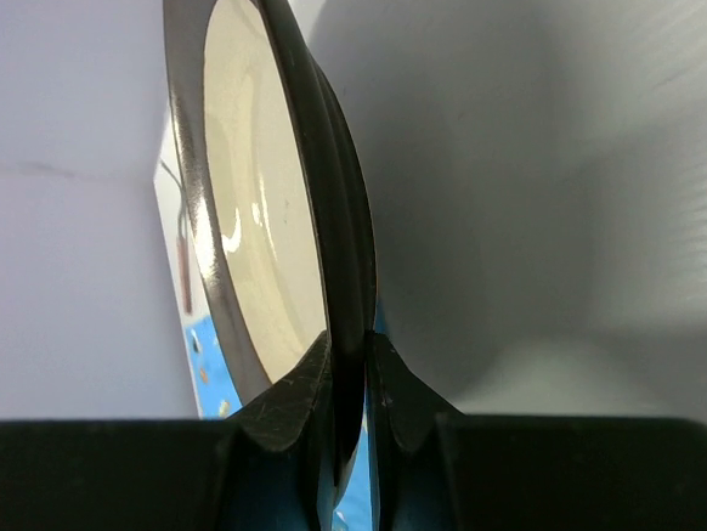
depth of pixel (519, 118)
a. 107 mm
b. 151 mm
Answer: b
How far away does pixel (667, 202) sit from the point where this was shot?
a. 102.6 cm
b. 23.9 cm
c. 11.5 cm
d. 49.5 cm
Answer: c
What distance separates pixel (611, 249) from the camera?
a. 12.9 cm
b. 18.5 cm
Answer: a
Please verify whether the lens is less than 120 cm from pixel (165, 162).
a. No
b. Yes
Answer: b
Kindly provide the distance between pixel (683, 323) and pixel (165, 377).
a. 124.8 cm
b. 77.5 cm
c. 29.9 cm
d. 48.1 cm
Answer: b
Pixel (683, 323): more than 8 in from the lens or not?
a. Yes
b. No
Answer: b
